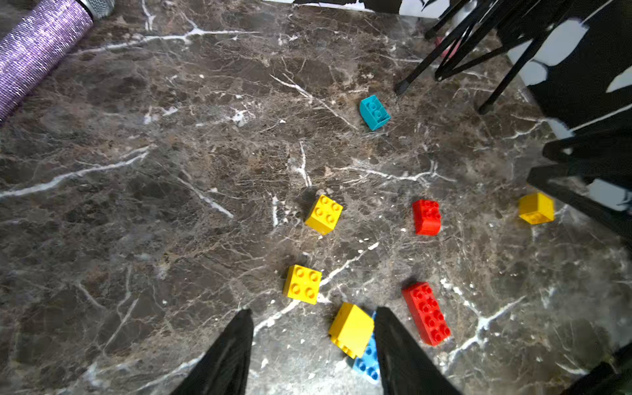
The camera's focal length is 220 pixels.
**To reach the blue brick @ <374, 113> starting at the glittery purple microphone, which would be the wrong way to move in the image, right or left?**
Left

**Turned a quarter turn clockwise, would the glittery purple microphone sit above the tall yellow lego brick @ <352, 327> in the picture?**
Yes

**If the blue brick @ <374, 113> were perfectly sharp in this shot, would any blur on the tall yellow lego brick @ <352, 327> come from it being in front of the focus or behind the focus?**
In front of the focus

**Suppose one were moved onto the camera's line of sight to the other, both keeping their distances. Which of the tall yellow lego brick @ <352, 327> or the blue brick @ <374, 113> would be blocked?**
The blue brick

